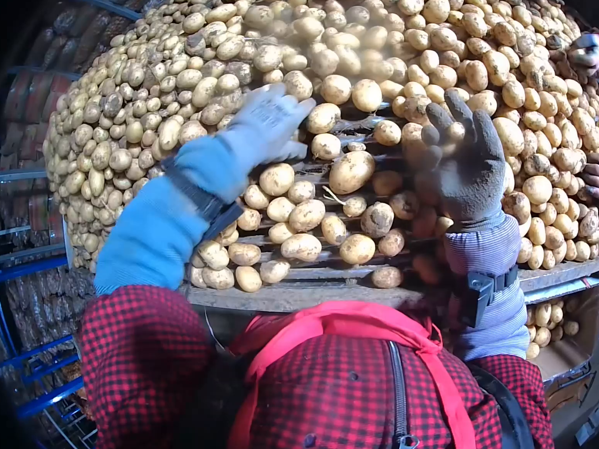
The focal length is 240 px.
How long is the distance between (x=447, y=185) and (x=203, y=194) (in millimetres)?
280

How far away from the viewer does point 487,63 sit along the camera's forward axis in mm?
216

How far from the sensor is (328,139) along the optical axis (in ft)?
1.121

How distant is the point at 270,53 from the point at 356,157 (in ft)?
0.786

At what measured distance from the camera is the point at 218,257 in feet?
1.264

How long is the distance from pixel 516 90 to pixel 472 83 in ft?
0.257

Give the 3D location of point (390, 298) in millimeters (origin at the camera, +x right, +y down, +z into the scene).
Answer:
(131, 108, 314)

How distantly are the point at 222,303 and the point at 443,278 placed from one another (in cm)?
37.7

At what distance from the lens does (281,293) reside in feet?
1.238

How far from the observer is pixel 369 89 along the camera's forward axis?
0.312 metres

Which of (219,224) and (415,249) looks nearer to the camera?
(219,224)

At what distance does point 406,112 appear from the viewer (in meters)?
0.296

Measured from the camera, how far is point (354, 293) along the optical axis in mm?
347

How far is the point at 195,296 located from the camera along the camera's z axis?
1.374ft

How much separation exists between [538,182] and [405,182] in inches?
9.06

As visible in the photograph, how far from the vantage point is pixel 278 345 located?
0.176m

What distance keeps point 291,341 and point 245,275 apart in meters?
0.220

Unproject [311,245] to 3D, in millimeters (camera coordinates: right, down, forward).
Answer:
(18, 32, 361)

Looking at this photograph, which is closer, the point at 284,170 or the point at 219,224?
the point at 219,224

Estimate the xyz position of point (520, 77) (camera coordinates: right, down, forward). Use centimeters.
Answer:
(39.4, -28.7, 22.3)
